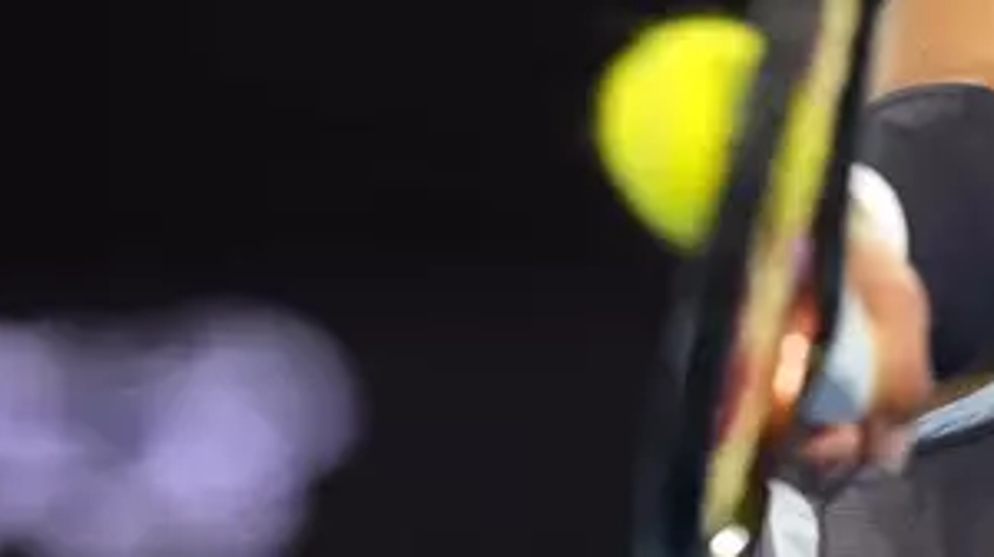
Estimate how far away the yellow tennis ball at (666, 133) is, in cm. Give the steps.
Endpoints: (734, 16), (671, 248)
Actual size ≈ 7.9 cm
Size in pixels = √((734 − 671)² + (248 − 16)²) = 240 px
Focal length ≈ 23830 px
Depth = focal length × actual size / size in pixels = 23830 × 7.9 / 240 = 784.4 cm
